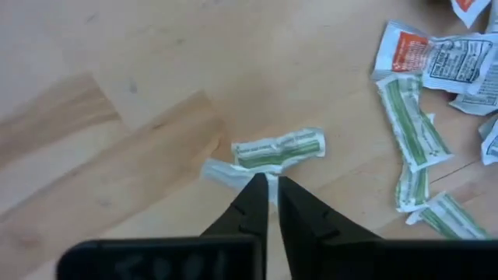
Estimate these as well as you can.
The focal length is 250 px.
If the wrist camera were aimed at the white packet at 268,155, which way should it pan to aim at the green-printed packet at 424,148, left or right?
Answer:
Right
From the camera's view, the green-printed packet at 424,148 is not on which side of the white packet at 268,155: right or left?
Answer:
Left
